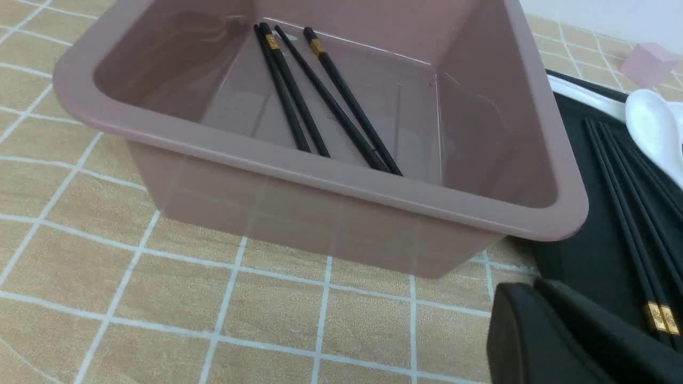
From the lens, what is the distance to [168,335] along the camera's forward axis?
0.714 feet

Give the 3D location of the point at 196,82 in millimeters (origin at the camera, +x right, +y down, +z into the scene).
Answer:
(-95, -74, 312)

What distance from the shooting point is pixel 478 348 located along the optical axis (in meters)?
0.252

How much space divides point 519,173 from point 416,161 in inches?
3.93

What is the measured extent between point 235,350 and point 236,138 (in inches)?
3.91

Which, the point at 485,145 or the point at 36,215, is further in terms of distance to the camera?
the point at 485,145

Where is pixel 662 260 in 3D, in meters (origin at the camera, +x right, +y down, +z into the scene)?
(0.218, 0.042, 0.330)

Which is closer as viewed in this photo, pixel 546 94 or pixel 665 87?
pixel 546 94

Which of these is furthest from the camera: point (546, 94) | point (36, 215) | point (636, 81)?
point (636, 81)

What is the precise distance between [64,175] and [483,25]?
30.8 cm

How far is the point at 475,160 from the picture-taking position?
31.2 centimetres

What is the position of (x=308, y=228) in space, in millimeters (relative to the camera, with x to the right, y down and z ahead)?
(-18, 15, 242)

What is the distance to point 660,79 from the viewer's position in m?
0.542

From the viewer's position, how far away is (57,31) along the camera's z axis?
345 millimetres

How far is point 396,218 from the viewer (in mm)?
216

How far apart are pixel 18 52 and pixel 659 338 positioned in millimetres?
437

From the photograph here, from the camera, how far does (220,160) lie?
0.596ft

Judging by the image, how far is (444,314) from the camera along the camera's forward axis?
0.261 m

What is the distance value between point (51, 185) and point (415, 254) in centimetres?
19.5

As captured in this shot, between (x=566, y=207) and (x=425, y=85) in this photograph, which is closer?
(x=566, y=207)

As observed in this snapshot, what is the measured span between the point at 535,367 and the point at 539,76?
0.789ft

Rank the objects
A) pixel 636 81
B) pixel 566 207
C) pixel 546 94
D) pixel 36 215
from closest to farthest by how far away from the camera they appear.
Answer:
pixel 566 207
pixel 36 215
pixel 546 94
pixel 636 81

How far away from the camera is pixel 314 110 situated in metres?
0.358
